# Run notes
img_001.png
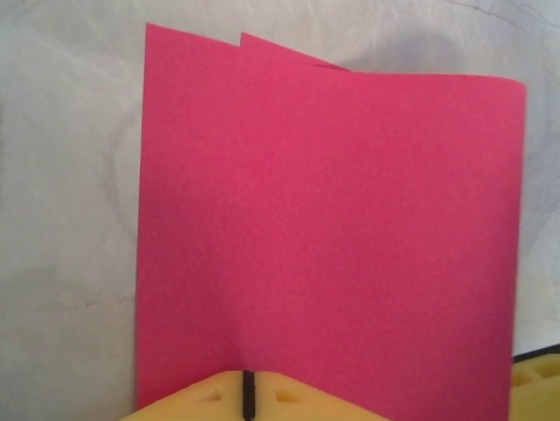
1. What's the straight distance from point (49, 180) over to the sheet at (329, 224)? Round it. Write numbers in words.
Two inches
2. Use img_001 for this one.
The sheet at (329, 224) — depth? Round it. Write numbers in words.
Four inches
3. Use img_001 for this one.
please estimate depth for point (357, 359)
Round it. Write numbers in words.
Four inches
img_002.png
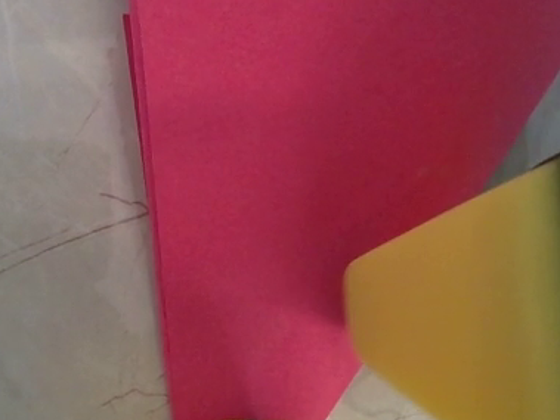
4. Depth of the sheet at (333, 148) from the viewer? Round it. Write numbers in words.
Four inches
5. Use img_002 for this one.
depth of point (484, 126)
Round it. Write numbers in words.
Four inches
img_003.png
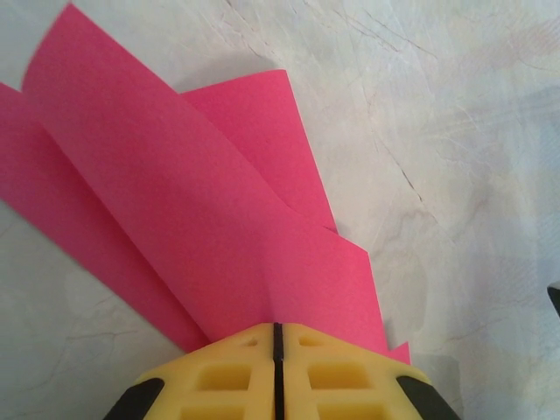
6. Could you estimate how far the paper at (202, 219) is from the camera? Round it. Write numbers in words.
Three inches
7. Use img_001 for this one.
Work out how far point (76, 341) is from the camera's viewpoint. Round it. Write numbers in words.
Three inches
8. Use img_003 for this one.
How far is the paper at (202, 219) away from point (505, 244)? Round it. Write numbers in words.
Seven inches
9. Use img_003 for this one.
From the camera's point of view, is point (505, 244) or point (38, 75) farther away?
Point (505, 244)
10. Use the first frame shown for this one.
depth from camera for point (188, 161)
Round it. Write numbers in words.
Three inches
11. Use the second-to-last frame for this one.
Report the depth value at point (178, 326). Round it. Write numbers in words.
Three inches
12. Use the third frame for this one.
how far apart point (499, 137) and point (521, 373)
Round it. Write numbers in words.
Five inches
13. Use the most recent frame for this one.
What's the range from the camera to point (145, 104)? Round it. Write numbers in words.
Three inches
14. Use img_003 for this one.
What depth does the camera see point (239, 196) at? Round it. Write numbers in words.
Three inches
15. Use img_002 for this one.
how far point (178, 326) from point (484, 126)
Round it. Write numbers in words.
Three inches
